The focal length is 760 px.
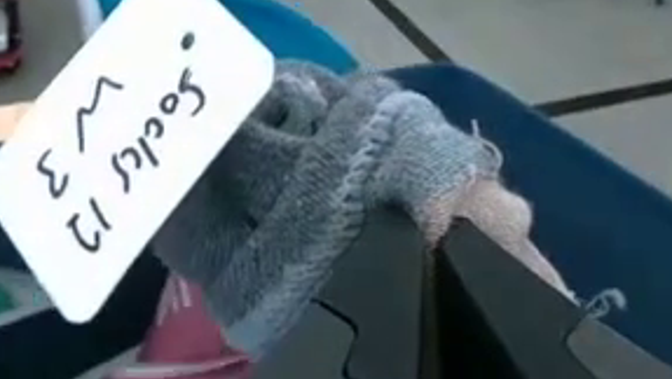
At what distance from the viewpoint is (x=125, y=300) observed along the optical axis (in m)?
0.349

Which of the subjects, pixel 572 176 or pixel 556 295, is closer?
pixel 556 295

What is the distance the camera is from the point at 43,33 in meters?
2.109

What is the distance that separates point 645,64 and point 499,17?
19.13 inches

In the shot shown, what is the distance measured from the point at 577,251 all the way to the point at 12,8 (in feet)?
6.452

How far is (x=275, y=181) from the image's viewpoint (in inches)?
4.54

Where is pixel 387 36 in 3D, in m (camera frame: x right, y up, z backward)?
(0.161, 0.478, -2.321)

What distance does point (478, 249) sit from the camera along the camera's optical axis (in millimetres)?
91

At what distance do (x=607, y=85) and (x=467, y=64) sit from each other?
16.59 inches

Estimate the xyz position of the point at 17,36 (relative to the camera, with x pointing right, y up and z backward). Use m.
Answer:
(-0.826, 0.400, -1.955)

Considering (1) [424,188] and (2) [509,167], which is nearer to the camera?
(1) [424,188]

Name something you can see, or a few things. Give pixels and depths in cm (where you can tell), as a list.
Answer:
- grey sock (303, 195): 11.0 cm
- white handwritten tag (129, 134)

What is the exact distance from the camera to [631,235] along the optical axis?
1.019 ft

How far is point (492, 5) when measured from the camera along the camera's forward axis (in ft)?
8.381

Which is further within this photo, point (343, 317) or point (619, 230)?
point (619, 230)

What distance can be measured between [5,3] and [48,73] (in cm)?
21.6

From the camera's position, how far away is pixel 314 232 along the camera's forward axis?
0.109 meters

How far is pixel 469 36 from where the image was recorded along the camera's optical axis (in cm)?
236.8
